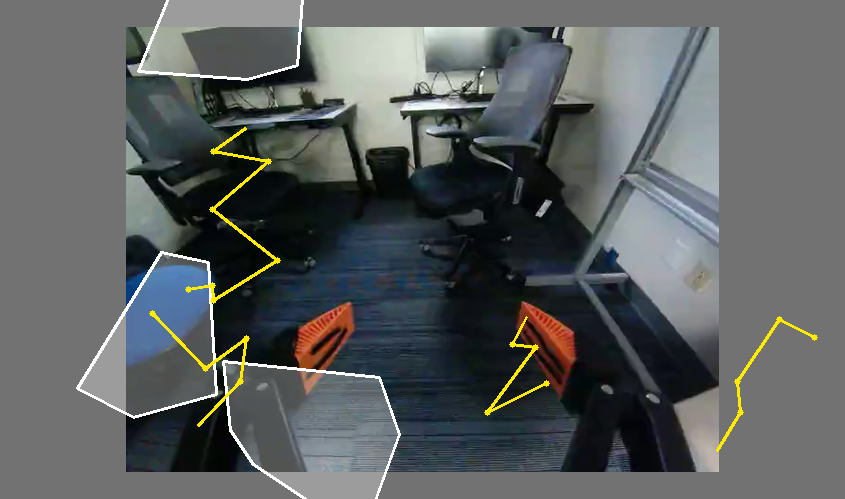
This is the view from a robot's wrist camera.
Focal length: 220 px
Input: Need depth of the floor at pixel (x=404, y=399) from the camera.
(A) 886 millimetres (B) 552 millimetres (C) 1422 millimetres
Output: A
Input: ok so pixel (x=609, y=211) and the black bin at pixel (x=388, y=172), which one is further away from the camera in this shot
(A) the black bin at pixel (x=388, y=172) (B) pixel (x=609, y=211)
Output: A
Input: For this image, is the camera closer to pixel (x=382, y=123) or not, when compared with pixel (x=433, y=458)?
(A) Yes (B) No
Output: B
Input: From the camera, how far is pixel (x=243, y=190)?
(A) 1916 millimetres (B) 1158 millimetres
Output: B
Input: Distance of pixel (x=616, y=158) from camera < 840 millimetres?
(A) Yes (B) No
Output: B
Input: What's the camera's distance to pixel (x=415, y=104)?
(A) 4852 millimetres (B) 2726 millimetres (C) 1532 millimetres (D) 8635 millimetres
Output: C
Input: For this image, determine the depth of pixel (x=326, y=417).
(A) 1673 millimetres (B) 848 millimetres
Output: B
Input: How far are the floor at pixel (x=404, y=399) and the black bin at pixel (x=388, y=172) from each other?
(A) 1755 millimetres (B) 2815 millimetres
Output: A
